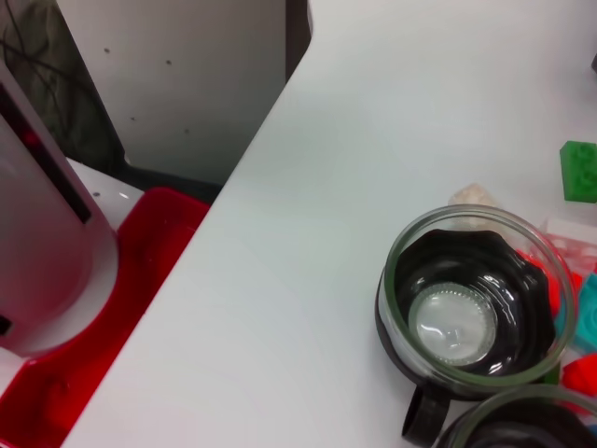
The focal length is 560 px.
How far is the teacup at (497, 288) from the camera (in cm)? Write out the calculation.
Real size ≈ 8.2 cm
Endpoints: (387, 353), (557, 253)
Size in the image = √((557 - 387)² + (353 - 253)²) = 197 px
Depth = focal length · real size / size in the image = 560 · 8.2 / 197 = 23.3 cm
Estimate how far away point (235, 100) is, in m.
0.86
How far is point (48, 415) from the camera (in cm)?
69.5
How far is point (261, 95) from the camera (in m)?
0.84
